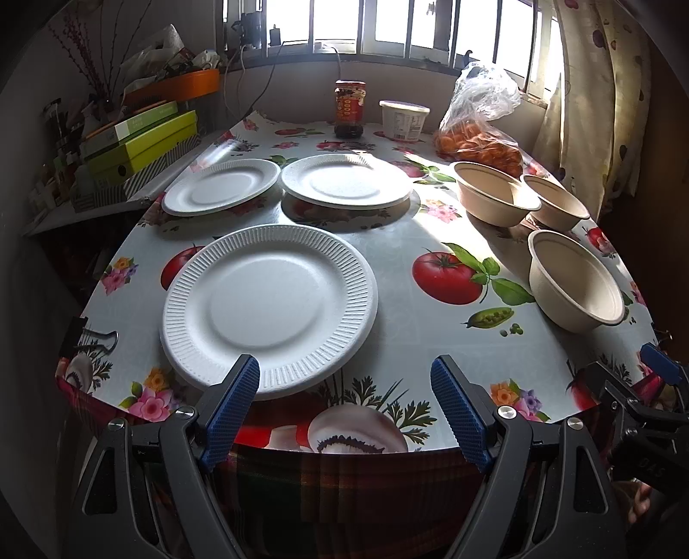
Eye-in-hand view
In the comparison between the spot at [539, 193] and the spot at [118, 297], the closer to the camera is the spot at [118, 297].
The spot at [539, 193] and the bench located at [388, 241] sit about 12.7 inches from each other.
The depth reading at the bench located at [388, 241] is 10.2 inches.
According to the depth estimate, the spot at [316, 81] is 23.3 inches from the camera.
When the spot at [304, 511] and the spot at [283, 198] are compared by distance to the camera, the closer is the spot at [304, 511].
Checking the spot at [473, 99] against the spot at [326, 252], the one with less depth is the spot at [326, 252].
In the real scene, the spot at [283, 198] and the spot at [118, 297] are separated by 9.1 inches, point to point.
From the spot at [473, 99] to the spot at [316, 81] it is 17.6 inches.
